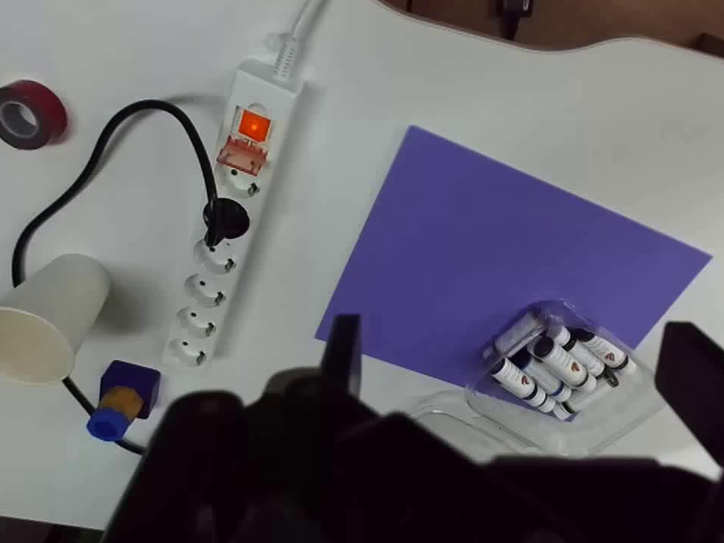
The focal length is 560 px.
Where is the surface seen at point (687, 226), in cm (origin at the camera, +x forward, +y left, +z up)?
(50.5, -30.9, 4.3)

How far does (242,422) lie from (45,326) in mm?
455

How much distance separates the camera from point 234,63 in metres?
0.46

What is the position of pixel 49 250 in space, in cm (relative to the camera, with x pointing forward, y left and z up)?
(57.5, 30.5, 2.1)

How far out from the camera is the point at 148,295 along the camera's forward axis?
23.56 inches

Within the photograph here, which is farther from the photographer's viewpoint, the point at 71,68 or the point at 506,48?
the point at 71,68

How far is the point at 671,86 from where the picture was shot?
0.44 metres

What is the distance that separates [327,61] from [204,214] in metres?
0.16

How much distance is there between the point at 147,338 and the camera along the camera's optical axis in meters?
0.63

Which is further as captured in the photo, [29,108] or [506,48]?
[29,108]

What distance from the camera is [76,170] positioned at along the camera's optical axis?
524 millimetres

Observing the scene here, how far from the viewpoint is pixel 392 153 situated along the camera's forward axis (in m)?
0.49

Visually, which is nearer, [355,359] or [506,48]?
[355,359]

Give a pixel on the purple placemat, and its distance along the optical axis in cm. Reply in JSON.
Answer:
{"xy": [492, 250], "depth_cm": 53.3}

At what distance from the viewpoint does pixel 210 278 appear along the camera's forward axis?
539 mm

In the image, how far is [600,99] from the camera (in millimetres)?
450

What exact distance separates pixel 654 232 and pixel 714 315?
134mm

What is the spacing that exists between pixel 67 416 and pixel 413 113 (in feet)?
1.83

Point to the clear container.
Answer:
(614, 419)
